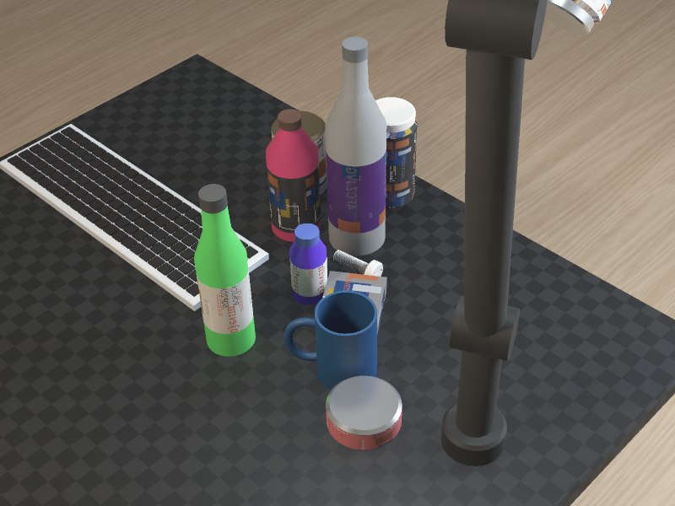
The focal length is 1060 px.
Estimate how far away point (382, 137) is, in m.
1.30
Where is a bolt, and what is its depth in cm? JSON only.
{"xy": [359, 264], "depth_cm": 136.8}
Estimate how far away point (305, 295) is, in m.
1.33
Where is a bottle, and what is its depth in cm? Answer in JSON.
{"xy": [223, 277], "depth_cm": 119.6}
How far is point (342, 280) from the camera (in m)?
1.34
